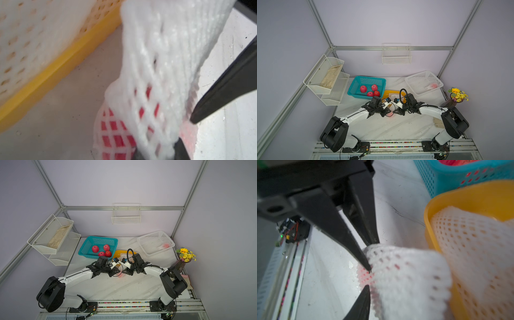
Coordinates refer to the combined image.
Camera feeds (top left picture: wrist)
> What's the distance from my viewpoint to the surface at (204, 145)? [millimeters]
192
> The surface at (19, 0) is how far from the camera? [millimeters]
100
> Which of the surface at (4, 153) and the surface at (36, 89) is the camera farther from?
surface at (4, 153)
